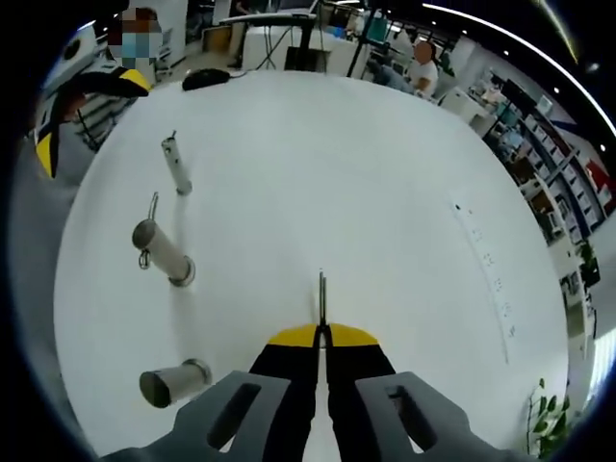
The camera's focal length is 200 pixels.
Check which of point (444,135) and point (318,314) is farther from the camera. point (444,135)
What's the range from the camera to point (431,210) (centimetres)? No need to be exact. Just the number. 24
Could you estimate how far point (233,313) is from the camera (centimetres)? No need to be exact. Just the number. 13
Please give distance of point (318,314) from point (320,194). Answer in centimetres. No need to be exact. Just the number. 12
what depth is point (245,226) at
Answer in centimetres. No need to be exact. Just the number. 17
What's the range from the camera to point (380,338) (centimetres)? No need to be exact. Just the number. 15
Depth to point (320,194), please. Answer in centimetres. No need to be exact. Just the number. 21
